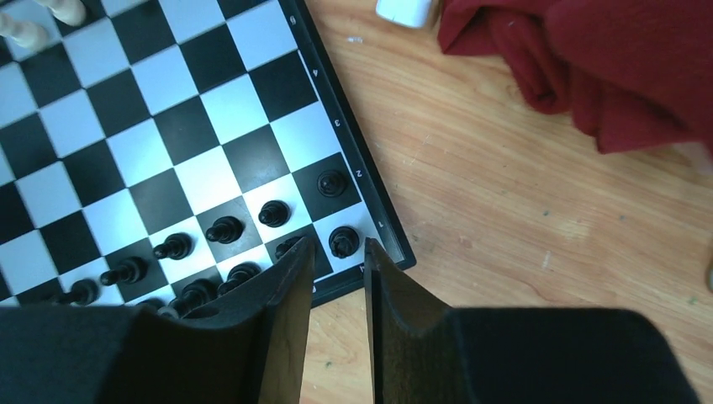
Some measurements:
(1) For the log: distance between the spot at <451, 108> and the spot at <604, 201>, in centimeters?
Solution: 10.9 cm
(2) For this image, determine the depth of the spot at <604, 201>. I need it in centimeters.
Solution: 21.9 cm
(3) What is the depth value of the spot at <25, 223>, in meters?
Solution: 0.218 m
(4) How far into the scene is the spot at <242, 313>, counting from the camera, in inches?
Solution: 2.9 in
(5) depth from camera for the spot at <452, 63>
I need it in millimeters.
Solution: 219 mm
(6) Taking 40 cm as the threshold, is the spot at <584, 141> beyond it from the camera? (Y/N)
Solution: N
